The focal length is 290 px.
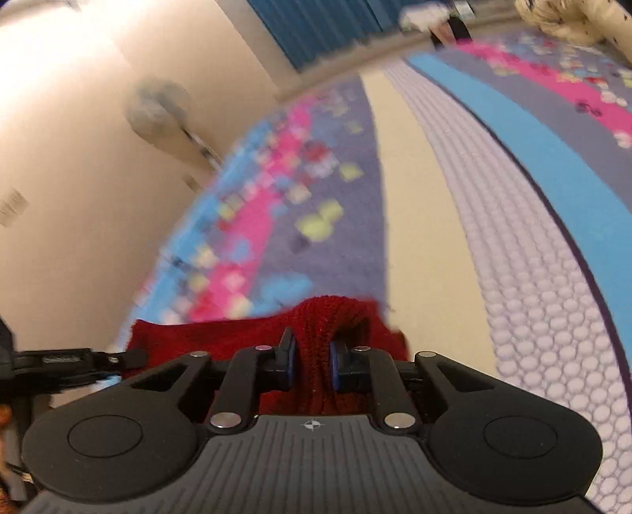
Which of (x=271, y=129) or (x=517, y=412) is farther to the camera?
(x=271, y=129)

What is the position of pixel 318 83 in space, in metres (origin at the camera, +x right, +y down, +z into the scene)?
(0.037, -1.141, 1.614)

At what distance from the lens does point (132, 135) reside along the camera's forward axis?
1.491 m

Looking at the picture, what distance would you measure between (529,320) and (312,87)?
1.865 metres

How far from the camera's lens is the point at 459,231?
0.300 m

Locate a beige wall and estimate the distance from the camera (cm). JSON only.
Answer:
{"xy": [79, 178], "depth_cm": 114.6}

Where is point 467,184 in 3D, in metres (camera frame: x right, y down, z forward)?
(0.202, -0.105, 0.342)

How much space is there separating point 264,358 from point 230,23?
1985mm

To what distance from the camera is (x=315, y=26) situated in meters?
1.747

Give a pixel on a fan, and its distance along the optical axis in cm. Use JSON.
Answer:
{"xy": [162, 110], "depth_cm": 143.5}

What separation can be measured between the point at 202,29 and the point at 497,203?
193.4 centimetres

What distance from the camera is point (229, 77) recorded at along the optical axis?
1.558m

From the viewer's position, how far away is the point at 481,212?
0.299m

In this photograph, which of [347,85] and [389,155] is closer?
[389,155]

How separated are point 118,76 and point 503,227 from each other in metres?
2.244

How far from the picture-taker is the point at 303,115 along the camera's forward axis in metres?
1.018

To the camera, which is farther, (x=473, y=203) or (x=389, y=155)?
(x=389, y=155)

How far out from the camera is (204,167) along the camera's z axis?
1.993 m

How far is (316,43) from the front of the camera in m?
1.861
